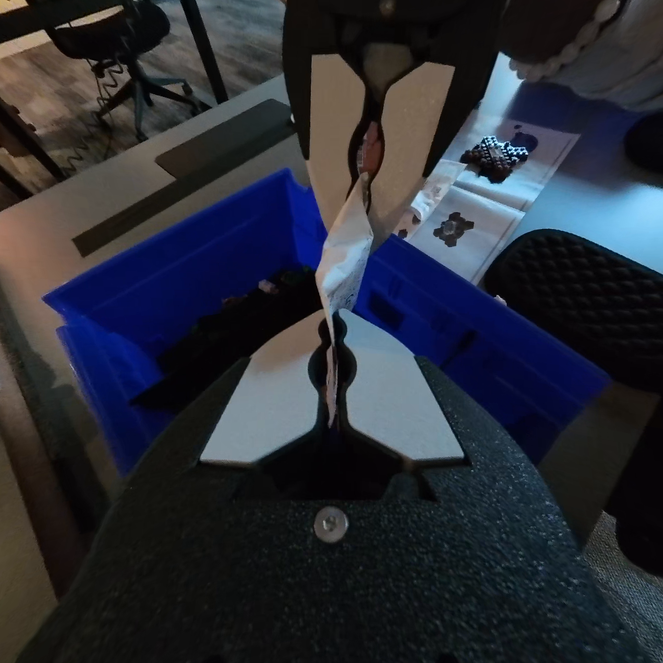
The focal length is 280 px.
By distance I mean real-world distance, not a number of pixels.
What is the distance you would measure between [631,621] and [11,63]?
522.1cm

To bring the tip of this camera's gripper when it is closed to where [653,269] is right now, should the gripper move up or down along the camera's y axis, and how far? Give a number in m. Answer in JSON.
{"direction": "up", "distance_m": 0.056}

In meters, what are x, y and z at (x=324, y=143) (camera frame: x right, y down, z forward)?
(-0.003, -0.093, 0.137)

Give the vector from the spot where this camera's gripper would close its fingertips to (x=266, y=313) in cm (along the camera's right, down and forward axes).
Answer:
(-5.1, -0.5, 7.1)

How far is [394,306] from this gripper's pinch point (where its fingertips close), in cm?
11.6

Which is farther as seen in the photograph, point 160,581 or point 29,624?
point 29,624

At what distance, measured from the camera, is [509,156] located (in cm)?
38.5

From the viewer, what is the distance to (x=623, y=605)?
66.9 centimetres

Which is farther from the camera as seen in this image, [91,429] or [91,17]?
[91,17]

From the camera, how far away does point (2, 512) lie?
0.192 meters

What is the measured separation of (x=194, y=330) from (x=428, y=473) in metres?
0.266

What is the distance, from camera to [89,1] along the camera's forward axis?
1076mm

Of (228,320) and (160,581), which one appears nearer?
(160,581)

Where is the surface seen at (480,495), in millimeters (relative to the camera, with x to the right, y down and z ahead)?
(31, 34, 57)

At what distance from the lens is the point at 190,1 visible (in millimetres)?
1382

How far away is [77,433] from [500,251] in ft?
1.538

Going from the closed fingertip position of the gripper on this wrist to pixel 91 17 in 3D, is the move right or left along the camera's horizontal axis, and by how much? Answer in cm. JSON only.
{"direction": "left", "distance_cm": 122.7}

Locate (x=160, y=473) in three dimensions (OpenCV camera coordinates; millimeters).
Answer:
(-38, 32, 62)

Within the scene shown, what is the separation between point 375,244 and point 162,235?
0.558 ft

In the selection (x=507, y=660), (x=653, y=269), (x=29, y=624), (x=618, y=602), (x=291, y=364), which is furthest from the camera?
(x=618, y=602)

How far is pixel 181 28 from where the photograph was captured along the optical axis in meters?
2.712

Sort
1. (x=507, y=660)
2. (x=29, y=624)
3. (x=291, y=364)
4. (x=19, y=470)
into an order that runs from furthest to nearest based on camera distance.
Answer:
(x=19, y=470)
(x=29, y=624)
(x=291, y=364)
(x=507, y=660)

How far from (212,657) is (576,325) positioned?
1.058 feet

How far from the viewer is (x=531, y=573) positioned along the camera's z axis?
44 millimetres

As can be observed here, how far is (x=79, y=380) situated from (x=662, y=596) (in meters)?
1.234

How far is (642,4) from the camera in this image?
0.556 ft

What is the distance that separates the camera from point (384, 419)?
0.241 feet
